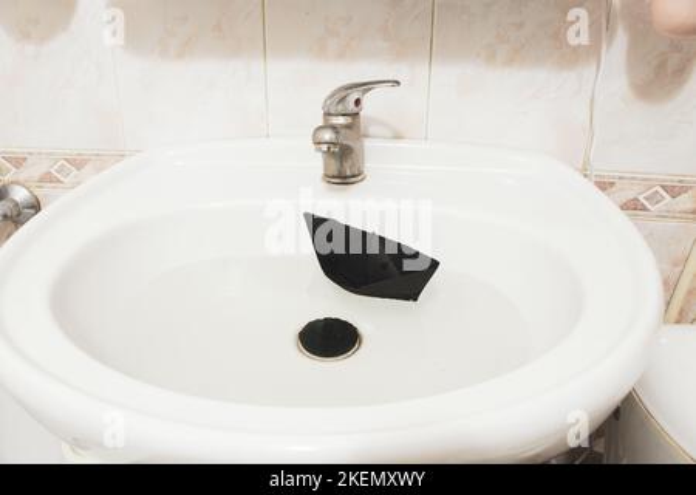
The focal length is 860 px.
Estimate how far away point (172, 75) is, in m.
1.088
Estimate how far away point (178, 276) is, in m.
0.995
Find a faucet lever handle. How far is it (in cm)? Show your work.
Pixel: (353, 96)
Edge pixels: (324, 109), (395, 79)
Size in pixels = √((395 - 324)² + (109 - 79)²) = 77 px
True size ≈ 8.8 cm
Distance from the camera = focal length · true size / size in pixels = 860 · 8.8 / 77 = 98.3 cm
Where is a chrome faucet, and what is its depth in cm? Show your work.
Pixel: (344, 132)
Edge pixels: (333, 183), (356, 82)
Size in pixels = √((356 - 333)² + (183 - 82)²) = 104 px
True size ≈ 11.9 cm
Distance from the camera = focal length · true size / size in pixels = 860 · 11.9 / 104 = 98.4 cm
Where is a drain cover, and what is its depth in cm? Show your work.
Pixel: (328, 339)
Edge pixels: (297, 339), (359, 339)
Size in pixels = 359 - 297 = 62 px
True size ≈ 6.8 cm
Distance from the camera = focal length · true size / size in pixels = 860 · 6.8 / 62 = 94.3 cm
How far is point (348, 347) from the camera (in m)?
0.941
